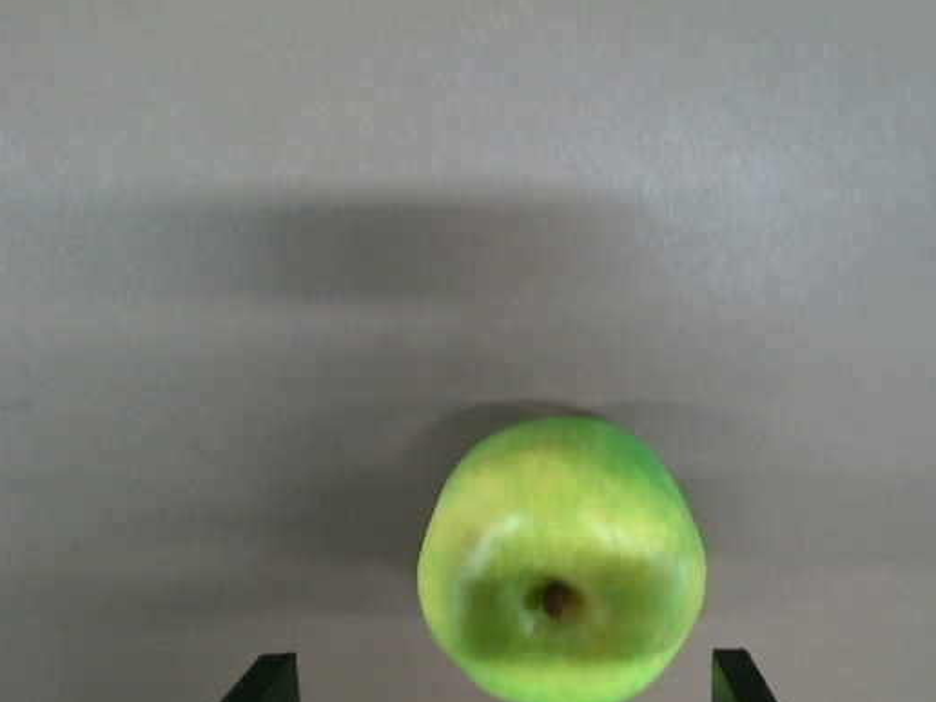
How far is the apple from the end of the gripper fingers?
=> 2.8cm
